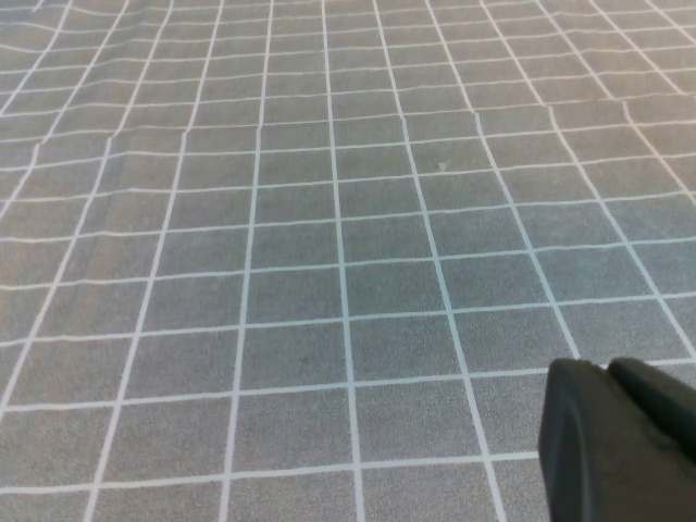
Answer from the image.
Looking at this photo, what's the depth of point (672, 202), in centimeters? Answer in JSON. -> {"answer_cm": 37.1}
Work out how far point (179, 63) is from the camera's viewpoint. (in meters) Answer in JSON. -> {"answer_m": 0.520}
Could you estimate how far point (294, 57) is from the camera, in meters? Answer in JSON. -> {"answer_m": 0.529}
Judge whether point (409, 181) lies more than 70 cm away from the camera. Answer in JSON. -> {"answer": false}
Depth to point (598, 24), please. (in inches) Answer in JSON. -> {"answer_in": 22.4}
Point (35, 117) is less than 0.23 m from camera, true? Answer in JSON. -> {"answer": false}
